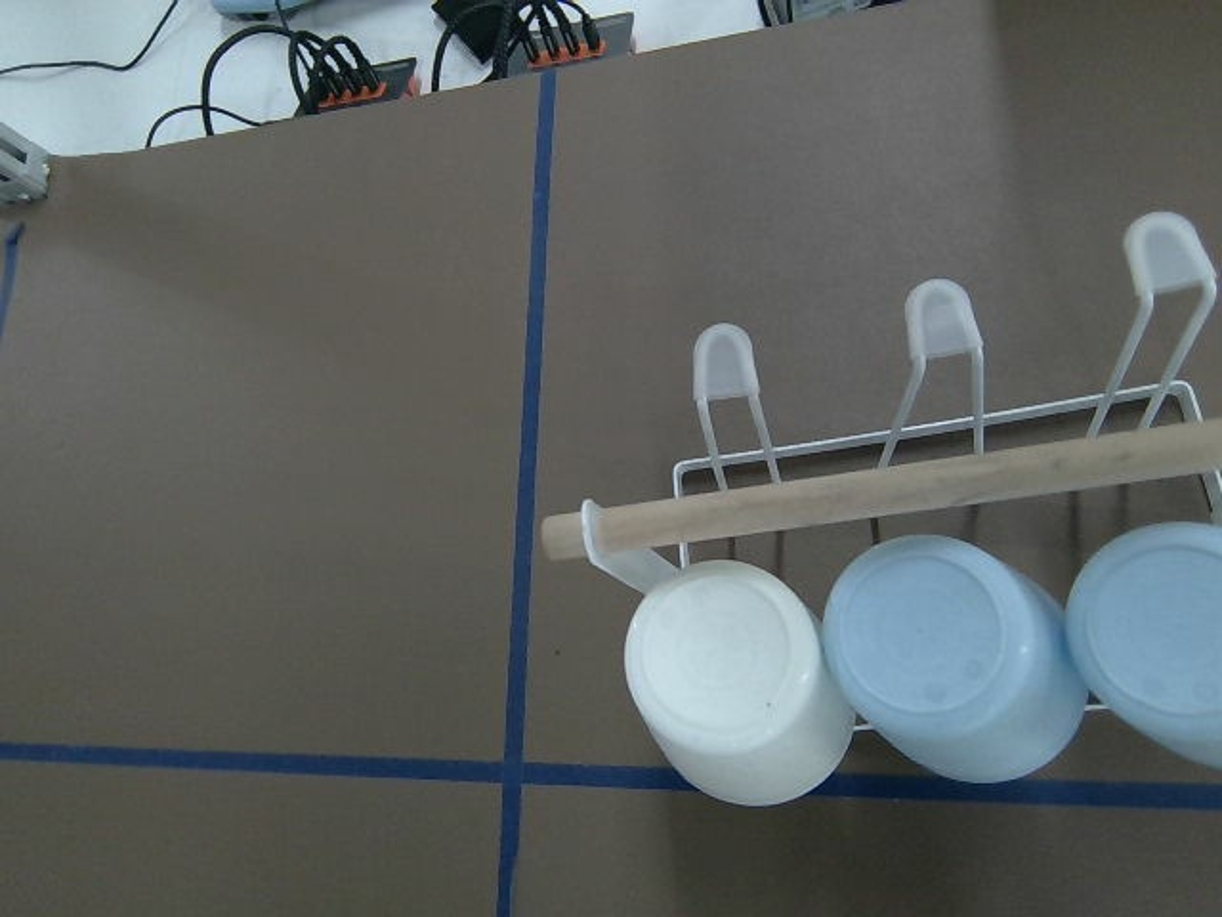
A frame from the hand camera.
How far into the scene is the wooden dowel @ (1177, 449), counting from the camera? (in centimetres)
Around 22.1 cm.
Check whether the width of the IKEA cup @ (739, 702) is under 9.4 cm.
Yes
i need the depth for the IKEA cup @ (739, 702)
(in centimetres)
Approximately 24.5 cm.
